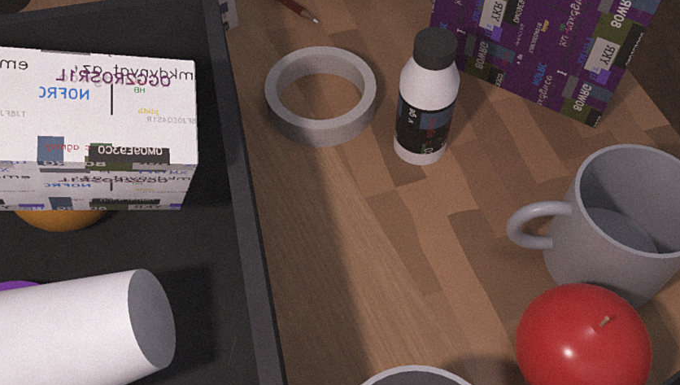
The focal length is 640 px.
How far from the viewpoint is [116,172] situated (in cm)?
33.2

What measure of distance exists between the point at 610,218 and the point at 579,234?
0.306 ft

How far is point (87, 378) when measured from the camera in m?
0.336

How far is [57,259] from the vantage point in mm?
478

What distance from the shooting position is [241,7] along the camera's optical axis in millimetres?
635

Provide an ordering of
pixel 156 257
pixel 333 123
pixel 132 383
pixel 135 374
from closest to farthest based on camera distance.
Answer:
pixel 135 374 < pixel 132 383 < pixel 156 257 < pixel 333 123

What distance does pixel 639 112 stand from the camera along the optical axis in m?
0.558

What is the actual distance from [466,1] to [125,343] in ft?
1.222

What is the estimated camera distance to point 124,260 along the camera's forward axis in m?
0.477

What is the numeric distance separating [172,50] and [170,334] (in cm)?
23.2

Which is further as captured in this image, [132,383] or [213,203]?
[213,203]

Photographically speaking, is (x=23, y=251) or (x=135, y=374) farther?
(x=23, y=251)

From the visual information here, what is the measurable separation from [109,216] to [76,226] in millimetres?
41

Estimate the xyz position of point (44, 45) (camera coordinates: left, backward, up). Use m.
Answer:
(0.218, -0.470, 0.108)

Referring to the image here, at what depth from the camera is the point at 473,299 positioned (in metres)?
0.461

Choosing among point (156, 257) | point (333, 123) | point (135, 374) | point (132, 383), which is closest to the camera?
point (135, 374)

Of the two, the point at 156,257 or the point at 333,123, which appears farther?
the point at 333,123

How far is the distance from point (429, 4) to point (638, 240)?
30.4 centimetres

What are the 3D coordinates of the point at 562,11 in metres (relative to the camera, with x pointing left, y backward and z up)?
(-0.168, -0.482, 0.136)

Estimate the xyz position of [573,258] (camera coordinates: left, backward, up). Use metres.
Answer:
(-0.159, -0.434, -0.045)

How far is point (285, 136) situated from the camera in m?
0.544

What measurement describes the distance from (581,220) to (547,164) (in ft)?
0.414

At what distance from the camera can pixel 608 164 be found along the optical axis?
0.450 metres
